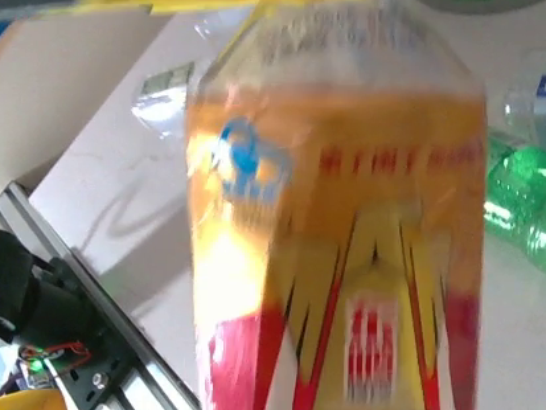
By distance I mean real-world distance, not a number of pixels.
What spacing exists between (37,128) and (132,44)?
0.181m

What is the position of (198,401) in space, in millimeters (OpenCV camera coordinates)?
(-59, 157, 410)

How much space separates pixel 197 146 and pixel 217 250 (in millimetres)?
18

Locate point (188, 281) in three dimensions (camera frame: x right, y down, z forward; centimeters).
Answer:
(-7.7, 7.0, 47.7)

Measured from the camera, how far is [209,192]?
0.291ft

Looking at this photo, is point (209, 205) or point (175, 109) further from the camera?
point (175, 109)

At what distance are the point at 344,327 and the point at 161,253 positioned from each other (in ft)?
1.477

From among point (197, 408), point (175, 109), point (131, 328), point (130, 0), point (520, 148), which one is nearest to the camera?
point (130, 0)

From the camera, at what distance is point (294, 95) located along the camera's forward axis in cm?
7.8

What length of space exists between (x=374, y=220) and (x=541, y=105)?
0.288m

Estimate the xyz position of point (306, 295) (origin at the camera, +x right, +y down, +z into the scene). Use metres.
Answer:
(0.005, 0.014, 0.081)

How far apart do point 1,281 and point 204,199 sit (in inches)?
15.86

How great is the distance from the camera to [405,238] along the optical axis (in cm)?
8.1

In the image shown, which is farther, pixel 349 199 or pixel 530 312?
pixel 530 312

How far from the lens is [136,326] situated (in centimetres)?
48.6

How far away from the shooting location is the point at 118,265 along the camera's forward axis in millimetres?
541

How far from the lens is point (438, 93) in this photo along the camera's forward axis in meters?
0.081

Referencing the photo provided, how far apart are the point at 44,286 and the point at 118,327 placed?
0.076 meters

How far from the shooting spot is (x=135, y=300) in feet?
1.649

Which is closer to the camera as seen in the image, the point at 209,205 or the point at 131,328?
the point at 209,205

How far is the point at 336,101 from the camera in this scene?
0.077m

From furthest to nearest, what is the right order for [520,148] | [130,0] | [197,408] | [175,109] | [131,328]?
[175,109]
[131,328]
[197,408]
[520,148]
[130,0]

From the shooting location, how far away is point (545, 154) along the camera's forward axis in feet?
0.992
